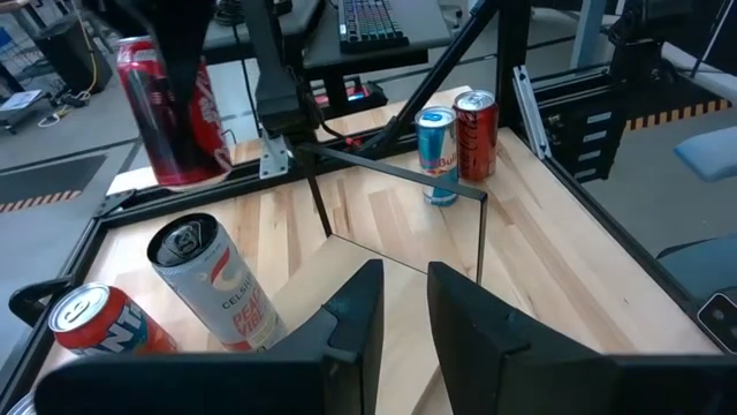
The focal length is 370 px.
Would the lens need a shorter focus distance for the slim blue can @ [433, 119] than for the red can @ [180, 128]?
No.

If the camera may only move in a straight line, which of the slim blue can @ [433, 119] or the red can @ [180, 128] is the longer trip to bump?
The slim blue can.

To keep the slim blue can @ [433, 119] from colliding with the tall can @ [198, 263], which sideways direction in the image should it not be moved, left or right?
Left.

Taking leftward in the camera view as positive, is the sideways position of the slim blue can @ [433, 119] minus that of the gripper positive or negative?
Negative.

